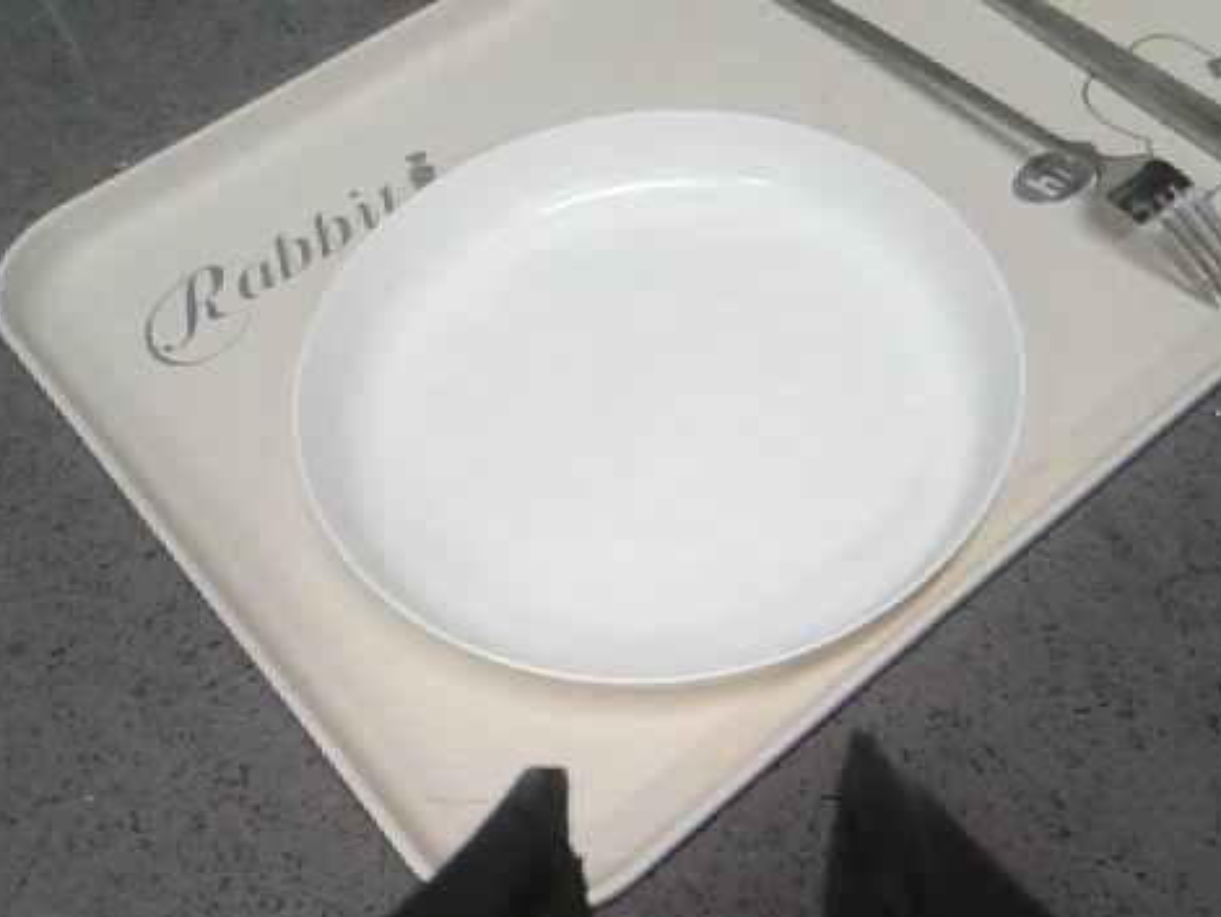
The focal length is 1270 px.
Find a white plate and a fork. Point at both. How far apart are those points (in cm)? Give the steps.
White plate: at (661, 390), depth: about 34.1 cm
Fork: at (1146, 193), depth: about 35.0 cm
Difference across the image: about 14.3 cm
Depth difference = 35.0 - 34.1 = 0.9 cm
Total distance = sqrt(difference across the image^2 + depth difference^2) = sqrt(14.3^2 + 0.9^2) = 14.3 cm
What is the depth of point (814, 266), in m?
0.360
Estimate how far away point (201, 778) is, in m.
0.293
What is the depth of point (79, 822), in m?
0.289
